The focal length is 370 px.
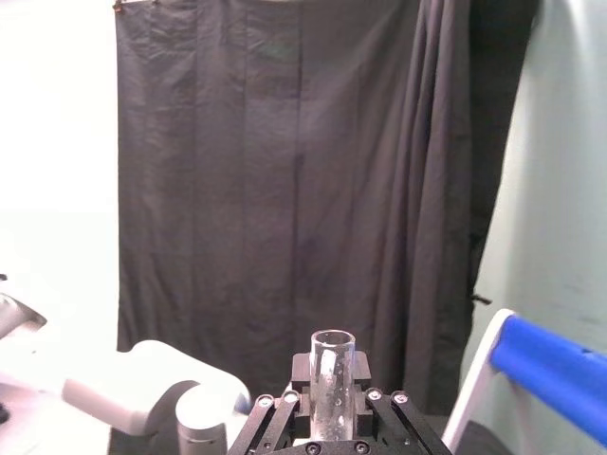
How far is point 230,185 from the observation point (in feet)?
4.111

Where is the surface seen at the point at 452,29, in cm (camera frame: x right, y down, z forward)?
(35.8, -50.2, 91.1)

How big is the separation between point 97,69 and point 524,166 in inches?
61.57

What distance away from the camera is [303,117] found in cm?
121.3

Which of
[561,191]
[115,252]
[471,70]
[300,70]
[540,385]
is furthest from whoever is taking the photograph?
[115,252]

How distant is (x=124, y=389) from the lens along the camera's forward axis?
16.33 inches

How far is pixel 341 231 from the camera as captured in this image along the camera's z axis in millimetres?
1214

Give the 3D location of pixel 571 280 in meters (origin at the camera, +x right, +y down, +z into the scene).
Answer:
(0.646, 0.114, 0.904)

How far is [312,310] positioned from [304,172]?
0.457 m

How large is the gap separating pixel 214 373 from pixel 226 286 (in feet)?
2.722

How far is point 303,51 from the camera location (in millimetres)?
1209

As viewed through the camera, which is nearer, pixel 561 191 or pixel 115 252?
pixel 561 191

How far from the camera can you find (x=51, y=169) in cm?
148.4

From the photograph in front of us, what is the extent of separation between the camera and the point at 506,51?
1112 millimetres

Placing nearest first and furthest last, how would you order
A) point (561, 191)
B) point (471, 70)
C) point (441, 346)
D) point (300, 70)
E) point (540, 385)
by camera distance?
point (540, 385) → point (441, 346) → point (561, 191) → point (471, 70) → point (300, 70)

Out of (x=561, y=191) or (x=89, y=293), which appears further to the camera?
(x=89, y=293)

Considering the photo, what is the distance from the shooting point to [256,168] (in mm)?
1239

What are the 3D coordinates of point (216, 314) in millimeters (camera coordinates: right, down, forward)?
(-311, 278, 1284)

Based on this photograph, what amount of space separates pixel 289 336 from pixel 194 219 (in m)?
0.510

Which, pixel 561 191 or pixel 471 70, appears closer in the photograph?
pixel 561 191

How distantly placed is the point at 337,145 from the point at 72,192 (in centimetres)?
107.5

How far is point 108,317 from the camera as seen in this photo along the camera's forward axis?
1454 millimetres

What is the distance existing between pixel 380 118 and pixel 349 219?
33.5cm
